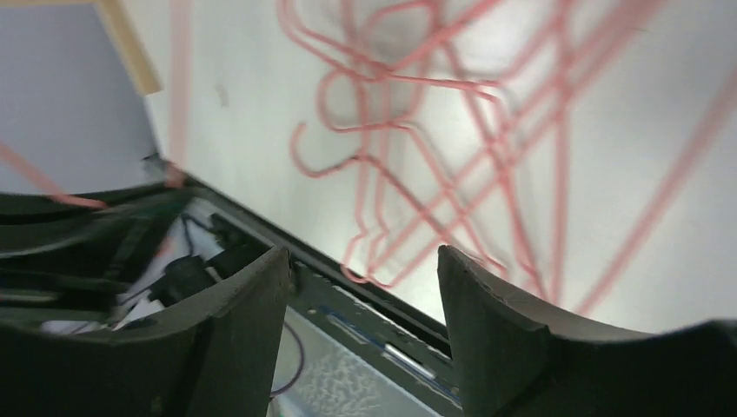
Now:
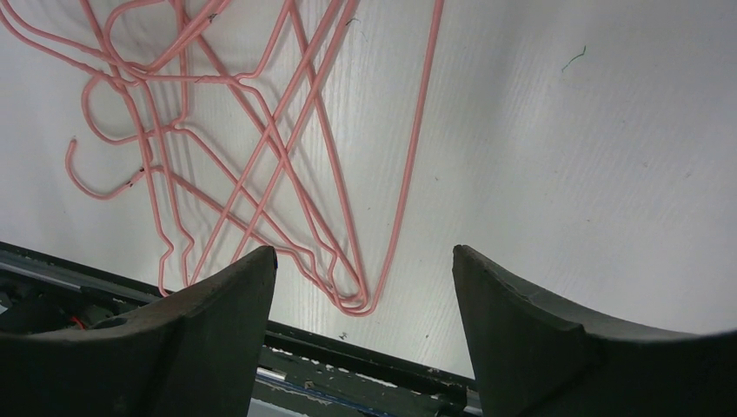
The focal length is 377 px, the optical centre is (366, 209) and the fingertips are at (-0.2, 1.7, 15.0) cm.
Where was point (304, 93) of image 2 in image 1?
[549, 108]
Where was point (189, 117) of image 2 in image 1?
[413, 117]
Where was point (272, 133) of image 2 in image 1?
[497, 143]
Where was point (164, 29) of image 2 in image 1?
[413, 32]
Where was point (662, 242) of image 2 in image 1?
out of view
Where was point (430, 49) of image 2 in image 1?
out of view
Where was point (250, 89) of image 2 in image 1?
[489, 96]
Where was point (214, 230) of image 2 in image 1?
[408, 225]
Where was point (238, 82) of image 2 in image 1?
[476, 89]
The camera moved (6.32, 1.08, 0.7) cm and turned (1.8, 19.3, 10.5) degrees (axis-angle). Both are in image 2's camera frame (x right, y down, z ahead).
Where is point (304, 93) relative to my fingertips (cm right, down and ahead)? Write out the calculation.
In image 1: (549, 108)
Lens distortion: small
With the camera's turn undone = (549, 108) rotated by (-1.8, -19.3, -10.5) degrees = (392, 111)
Parallax in x = 392 - 304 = 88 px
Pixels from centre = 392 - 366 = 26 px
Depth = (focal length · move right - pixels from centre · move ahead) / parallax = (377 · 6.32 - 26 · 0.7) / 88 = (2382.64 - 18.2) / 88 = 2364.44 / 88 = 26.9 cm
Right of the camera = (x - centre x) · depth / focal length = (304 - 366) · 26.9 / 377 = -4.4 cm
Down from the camera = (y - centre y) · depth / focal length = (93 - 209) · 26.9 / 377 = -8.3 cm
From the fingertips = (right, down, depth) - fingertips = (-4.4, -8.3, 26.9) - (-0.2, 1.7, 15.0) = (-4.2, -10.0, 11.9) cm
Would closing now pinch that exact spot? no
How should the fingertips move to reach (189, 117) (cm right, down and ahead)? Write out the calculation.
In image 1: (413, 117)
Lens distortion: small
With the camera's turn undone = (413, 117) rotated by (-1.8, -19.3, -10.5) degrees = (268, 132)
Parallax in x = 268 - 189 = 79 px
Pixels from centre = 268 - 366 = -98 px
Depth = (focal length · move right - pixels from centre · move ahead) / parallax = (377 · 6.32 - (-98) · 0.7) / 79 = (2382.64 - (-68.6)) / 79 = 2451.24 / 79 = 31.0 cm
Right of the camera = (x - centre x) · depth / focal length = (189 - 366) · 31.0 / 377 = -14.6 cm
Down from the camera = (y - centre y) · depth / focal length = (117 - 209) · 31.0 / 377 = -7.6 cm
From the fingertips = (right, down, depth) - fingertips = (-14.6, -7.6, 31.0) - (-0.2, 1.7, 15.0) = (-14.4, -9.3, 16.0) cm
Would closing now pinch that exact spot? no
